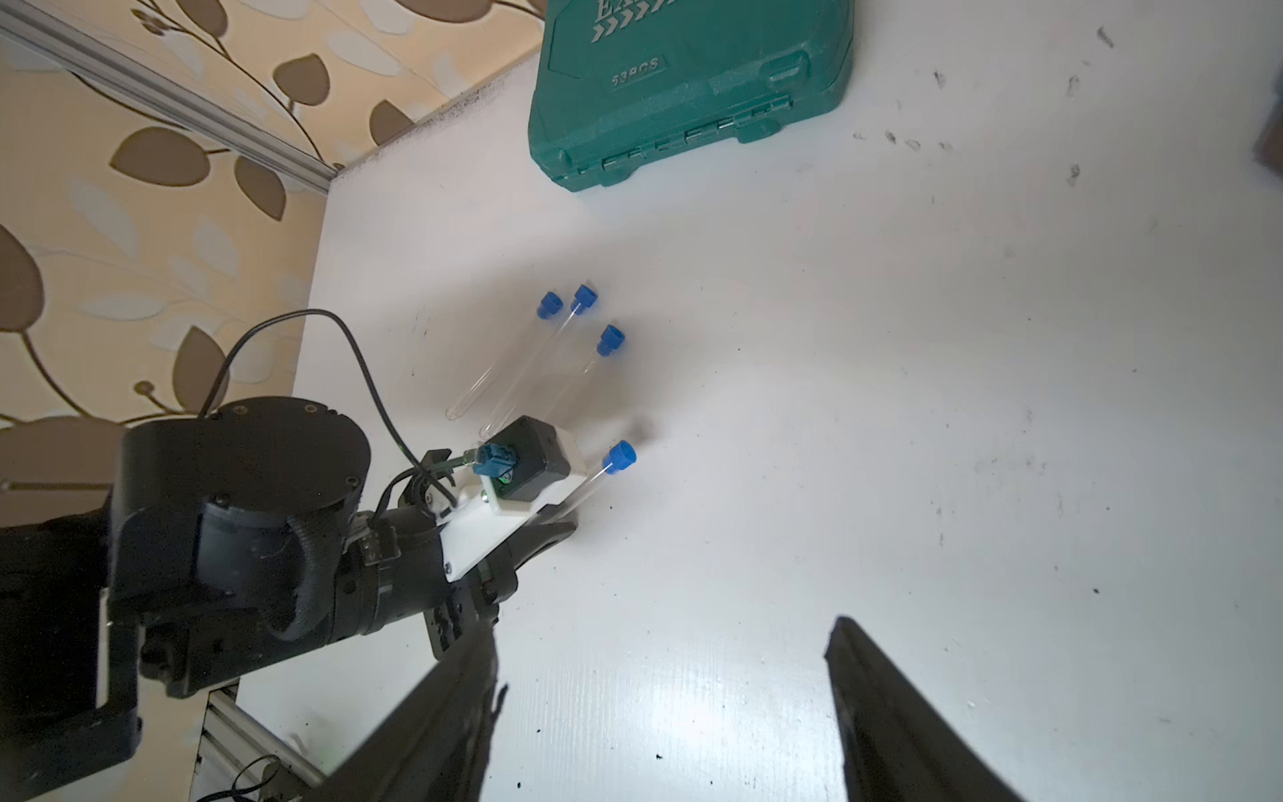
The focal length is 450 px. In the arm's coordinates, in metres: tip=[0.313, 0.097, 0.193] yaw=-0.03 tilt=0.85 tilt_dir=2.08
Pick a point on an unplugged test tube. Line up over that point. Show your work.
Unplugged test tube: pixel (621, 458)
Spot straight below the gripper: (824, 565)
Error right in the picture ~ -0.121 m
Error up in the picture ~ 0.059 m
Picture right, in the arm's axes = (cos(yaw), sin(yaw)) = (cos(-0.03), sin(-0.03)) = (1.000, -0.030)
Picture up, in the arm's axes = (-sin(yaw), cos(yaw)) = (0.030, 1.000)
Move = error right * picture right + error up * picture up = -0.121 * (1.000, -0.030) + 0.059 * (0.030, 1.000) = (-0.119, 0.063) m
Target = tip + move = (0.313, 0.097) + (-0.119, 0.063) = (0.194, 0.160) m
Distance to move = sqrt((-0.119)**2 + 0.063**2) = 0.135 m
Lined up to begin with (within 0.02 m)? 0.135 >= 0.02, so no
